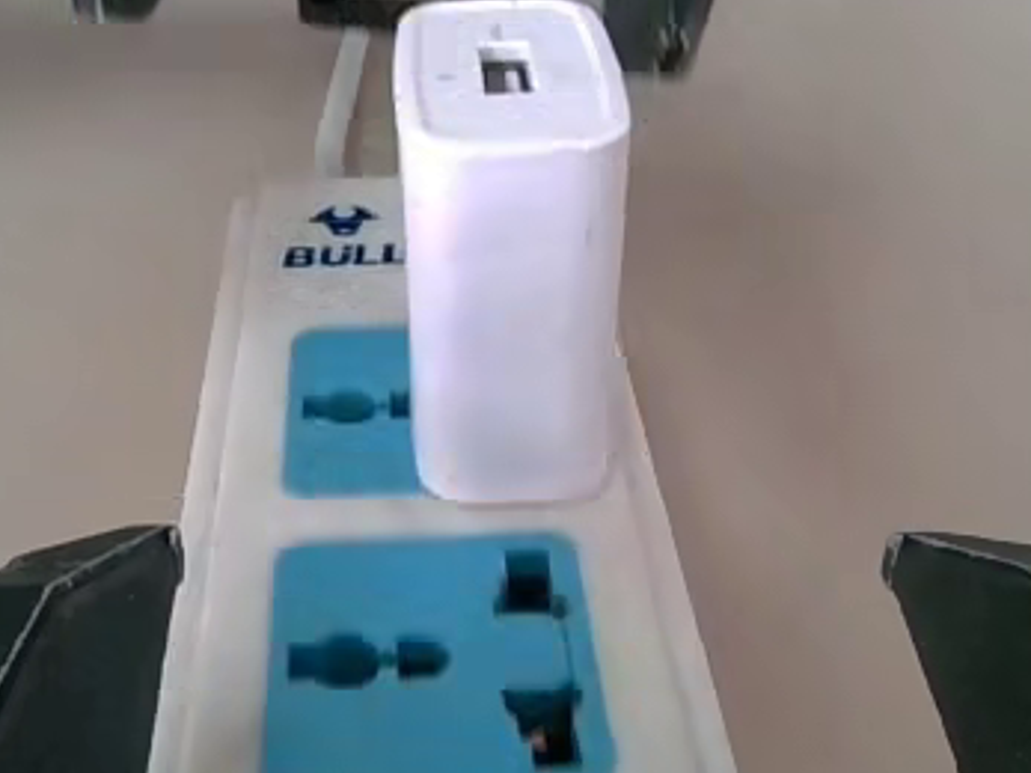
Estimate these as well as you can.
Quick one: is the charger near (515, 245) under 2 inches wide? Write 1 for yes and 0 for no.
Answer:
1
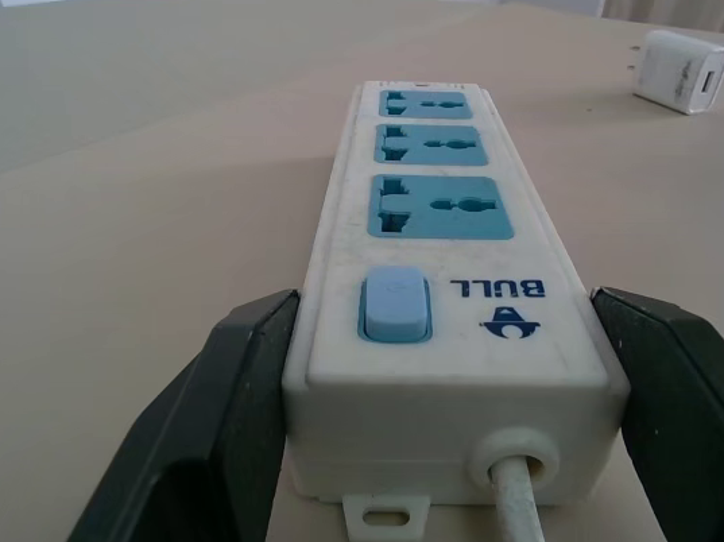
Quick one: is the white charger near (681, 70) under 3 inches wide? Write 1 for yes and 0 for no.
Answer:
1
